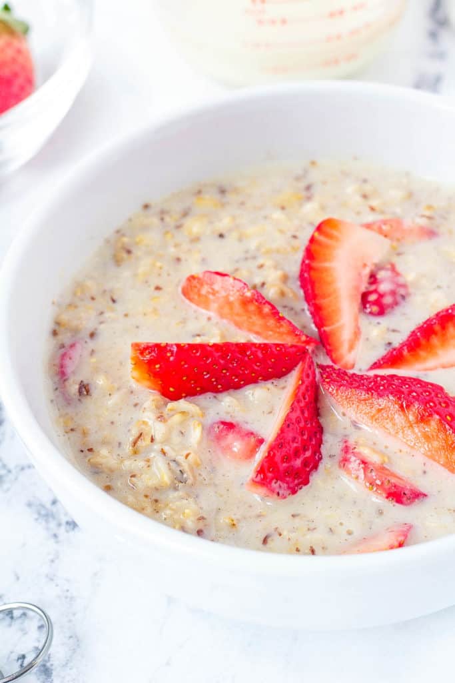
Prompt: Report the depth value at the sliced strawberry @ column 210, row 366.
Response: About 30.6 centimeters.

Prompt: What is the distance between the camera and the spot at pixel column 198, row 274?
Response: About 33.2 centimeters.

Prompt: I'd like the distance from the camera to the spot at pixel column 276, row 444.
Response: About 28.8 centimeters.

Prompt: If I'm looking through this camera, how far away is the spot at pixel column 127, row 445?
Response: About 30.1 centimeters.

